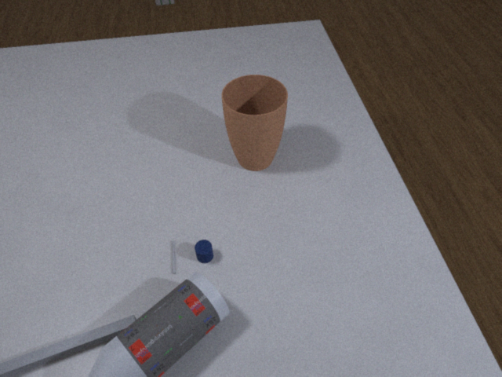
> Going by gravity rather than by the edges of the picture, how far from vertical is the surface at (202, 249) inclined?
90°
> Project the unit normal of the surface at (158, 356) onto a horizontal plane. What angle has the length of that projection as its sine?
49°
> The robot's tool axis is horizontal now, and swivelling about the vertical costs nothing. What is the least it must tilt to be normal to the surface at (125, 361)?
76°
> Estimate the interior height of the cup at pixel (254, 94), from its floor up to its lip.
13.2 centimetres
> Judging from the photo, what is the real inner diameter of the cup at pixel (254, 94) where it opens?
9.5 centimetres
